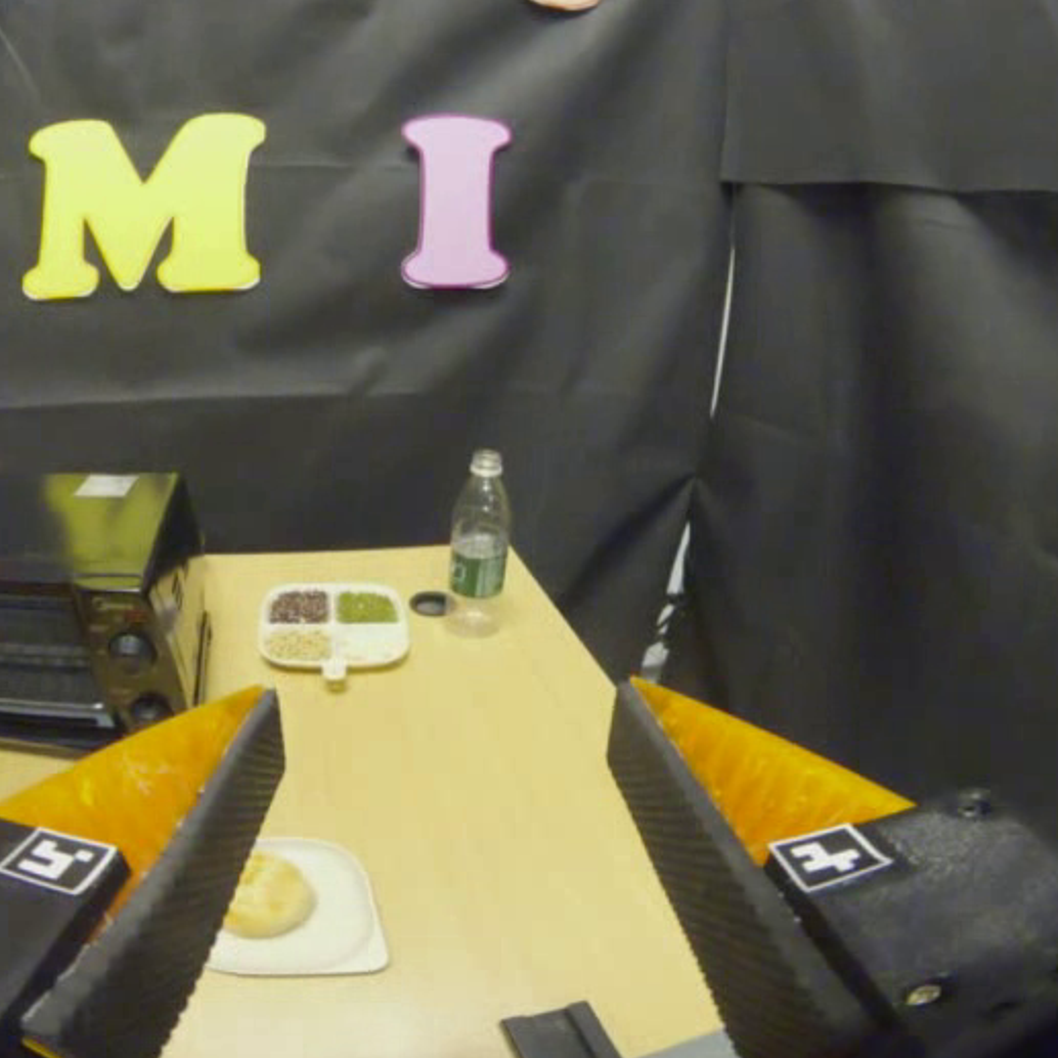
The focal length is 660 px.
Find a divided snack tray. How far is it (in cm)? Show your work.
Location: (312, 631)
Edge pixels: (258, 625), (406, 625)
Span in pixels = 406 - 258 = 148 px
Actual span: about 15.5 cm
Depth = focal length * actual span / span in pixels = 660 * 15.5 / 148 = 69.1 cm
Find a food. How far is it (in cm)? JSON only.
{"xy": [275, 897], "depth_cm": 30.7}
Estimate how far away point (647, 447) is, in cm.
105.5
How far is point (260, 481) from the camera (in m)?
0.956
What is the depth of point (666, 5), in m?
0.862
